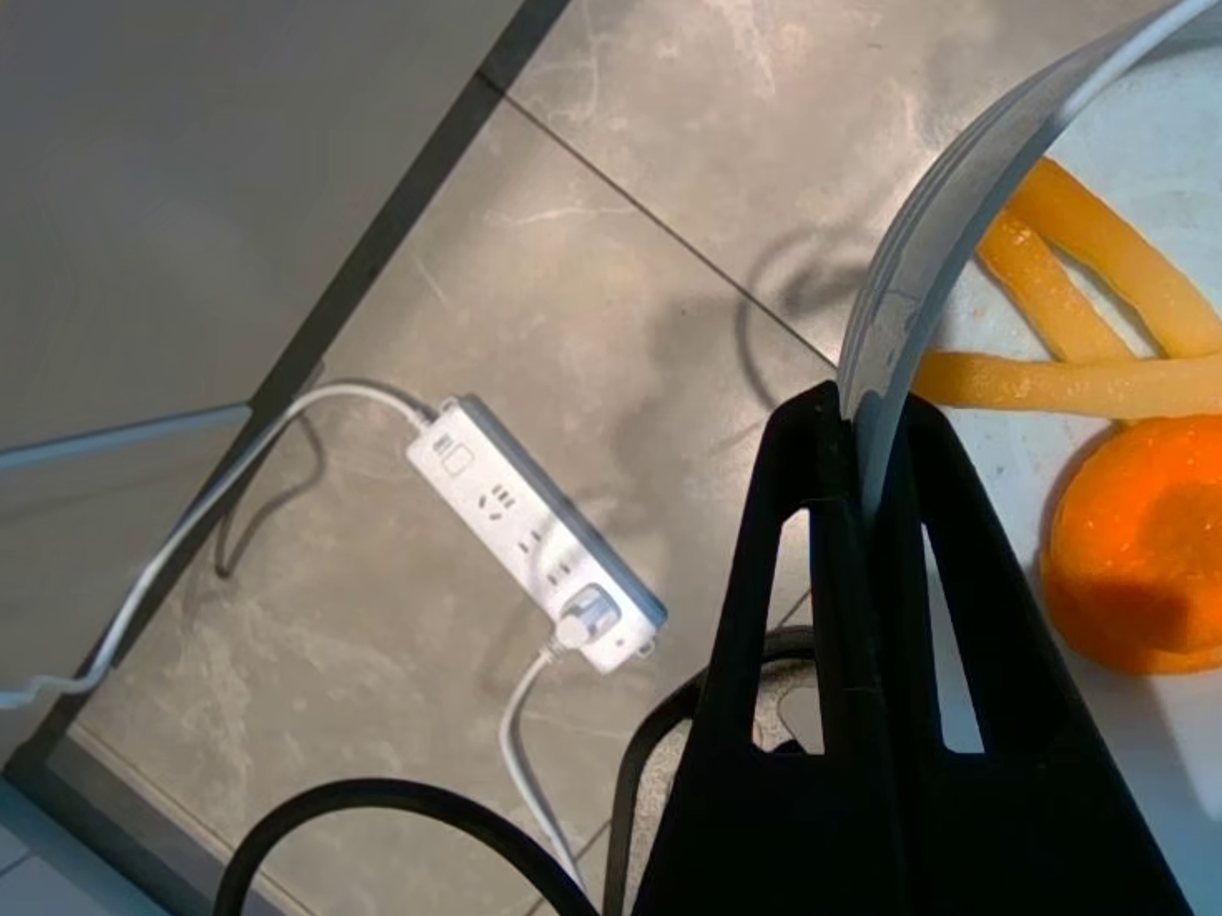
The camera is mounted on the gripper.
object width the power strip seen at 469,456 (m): 0.06
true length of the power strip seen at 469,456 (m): 0.22
